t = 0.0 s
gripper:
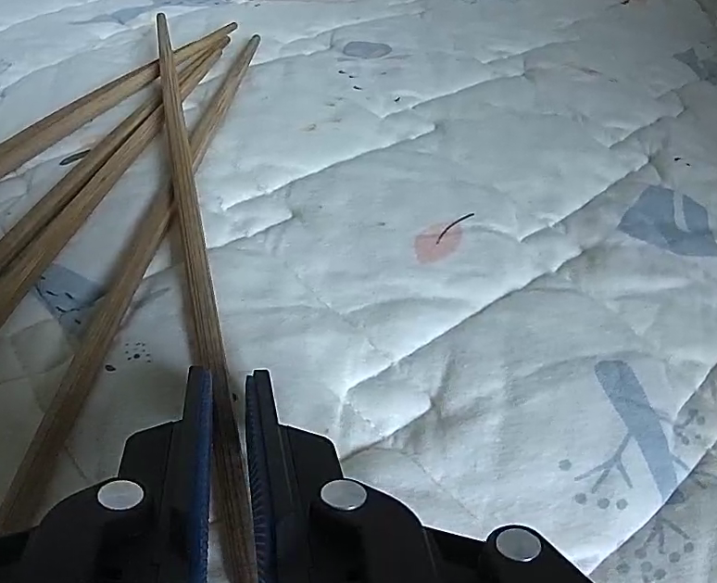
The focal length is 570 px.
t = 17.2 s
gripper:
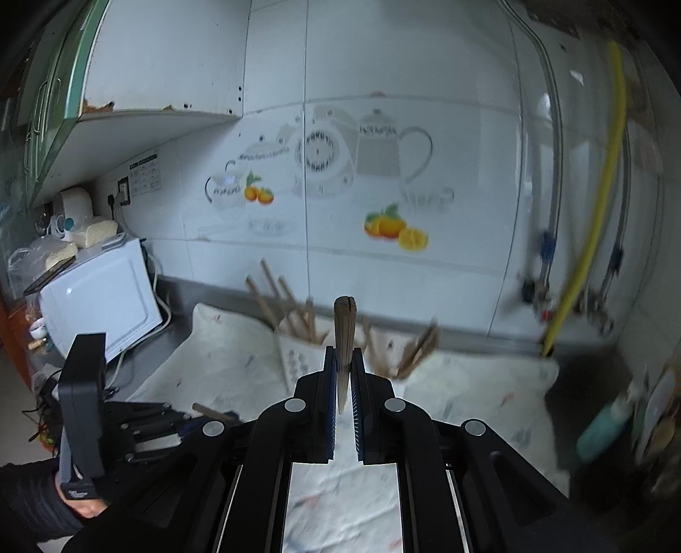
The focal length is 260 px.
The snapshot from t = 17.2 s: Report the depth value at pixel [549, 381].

0.348 meters

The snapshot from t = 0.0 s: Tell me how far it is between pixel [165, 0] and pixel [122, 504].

0.302 meters

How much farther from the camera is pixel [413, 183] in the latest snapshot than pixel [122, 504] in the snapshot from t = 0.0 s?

0.273 meters

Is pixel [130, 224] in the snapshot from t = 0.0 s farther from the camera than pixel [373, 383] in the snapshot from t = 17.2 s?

yes

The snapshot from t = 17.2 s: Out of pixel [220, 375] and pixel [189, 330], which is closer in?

pixel [220, 375]

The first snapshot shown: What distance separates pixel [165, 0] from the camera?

0.286 meters

